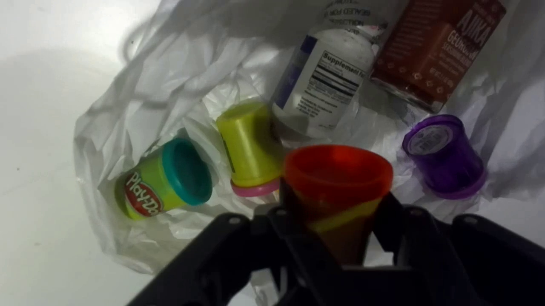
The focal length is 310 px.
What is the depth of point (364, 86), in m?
0.24
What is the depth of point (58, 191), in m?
0.25
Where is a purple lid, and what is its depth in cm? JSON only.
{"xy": [437, 148], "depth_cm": 24.4}
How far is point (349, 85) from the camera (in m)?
0.19
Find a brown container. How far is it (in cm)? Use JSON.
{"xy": [443, 30], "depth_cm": 18.6}
